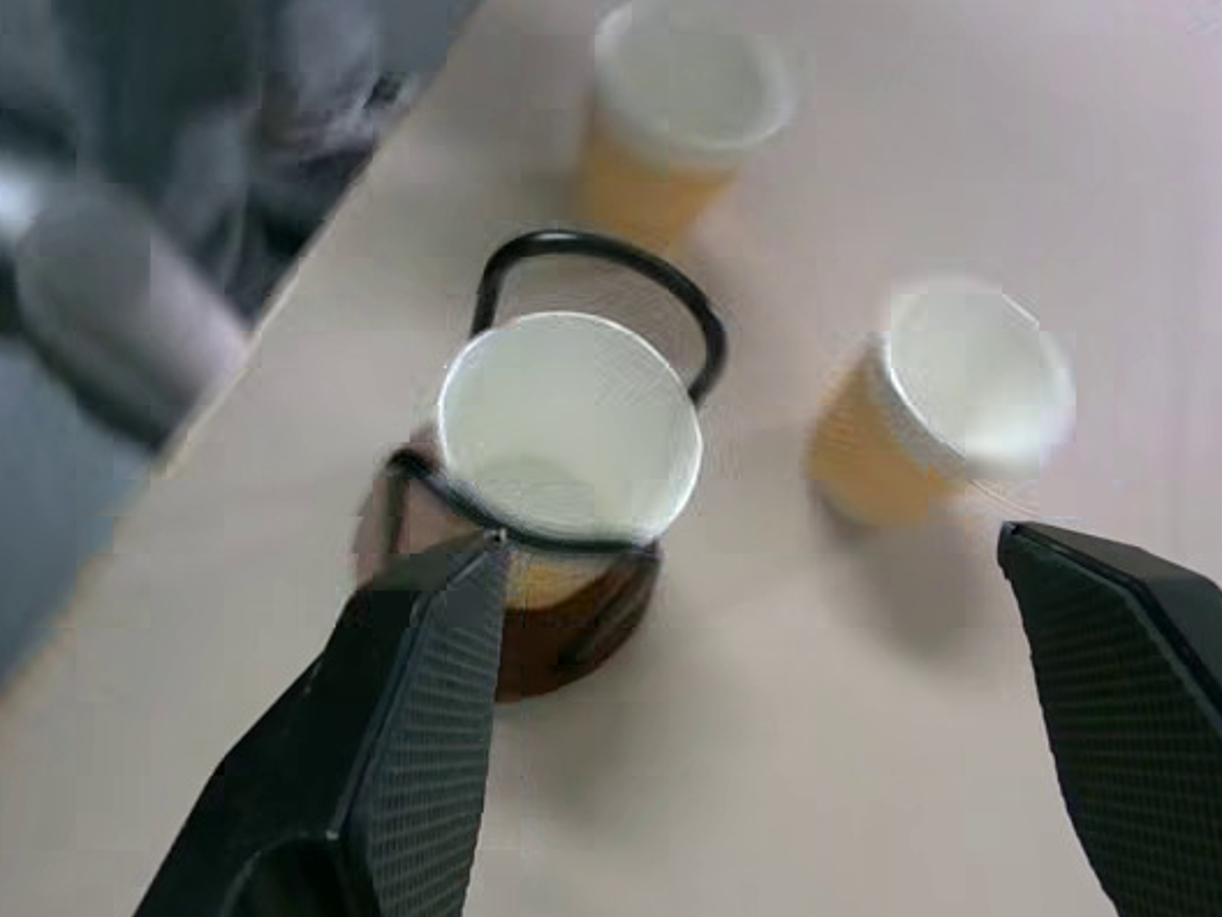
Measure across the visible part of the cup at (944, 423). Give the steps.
Actual span ≈ 9.7 cm
Opposite edges: (877, 525), (1021, 309)
Span in pixels = √((1021 − 877)² + (525 − 309)²) = 260 px
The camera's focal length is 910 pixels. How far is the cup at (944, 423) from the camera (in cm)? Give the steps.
Depth = focal length × actual span ÷ span in pixels = 910 × 9.7 ÷ 260 = 34.0 cm
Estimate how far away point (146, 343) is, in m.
0.473
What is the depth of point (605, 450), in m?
0.270
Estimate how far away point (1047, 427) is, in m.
0.311
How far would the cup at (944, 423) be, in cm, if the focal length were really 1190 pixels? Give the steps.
Depth = focal length × actual span ÷ span in pixels = 1190 × 9.7 ÷ 260 = 44.4 cm
